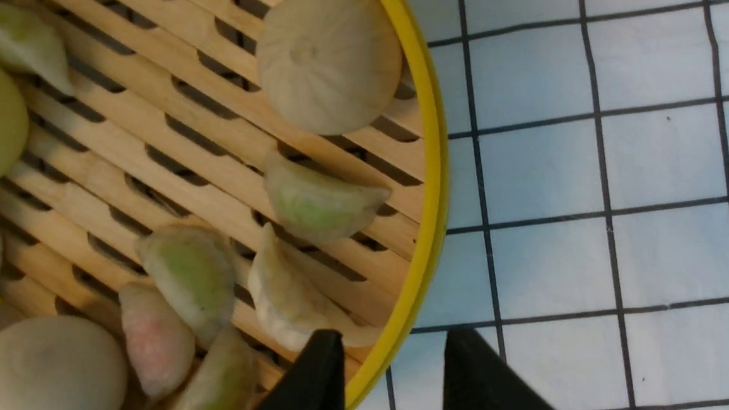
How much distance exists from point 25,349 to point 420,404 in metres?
0.175

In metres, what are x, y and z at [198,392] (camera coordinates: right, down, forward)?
(-0.066, 0.075, 0.225)

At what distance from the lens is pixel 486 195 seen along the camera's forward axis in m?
0.273

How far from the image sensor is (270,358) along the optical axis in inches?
9.33

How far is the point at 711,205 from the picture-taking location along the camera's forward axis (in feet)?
0.853

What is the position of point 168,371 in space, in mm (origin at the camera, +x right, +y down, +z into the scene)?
(-80, 67, 230)

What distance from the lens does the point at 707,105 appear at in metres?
0.260

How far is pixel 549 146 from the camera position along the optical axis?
0.270 m

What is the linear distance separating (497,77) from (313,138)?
9.9cm

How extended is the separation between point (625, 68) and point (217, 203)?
0.192 meters

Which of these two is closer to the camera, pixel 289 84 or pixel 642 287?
pixel 289 84

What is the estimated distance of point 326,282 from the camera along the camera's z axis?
0.753ft

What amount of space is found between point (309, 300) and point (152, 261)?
6.7 centimetres

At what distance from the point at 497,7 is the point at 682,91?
0.300ft

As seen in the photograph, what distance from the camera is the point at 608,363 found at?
267 millimetres

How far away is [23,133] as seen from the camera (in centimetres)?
24.2

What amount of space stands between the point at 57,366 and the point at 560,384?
8.59 inches

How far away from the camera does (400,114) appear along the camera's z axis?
222 mm

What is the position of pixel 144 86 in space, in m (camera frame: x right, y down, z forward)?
(-0.091, -0.049, 0.237)
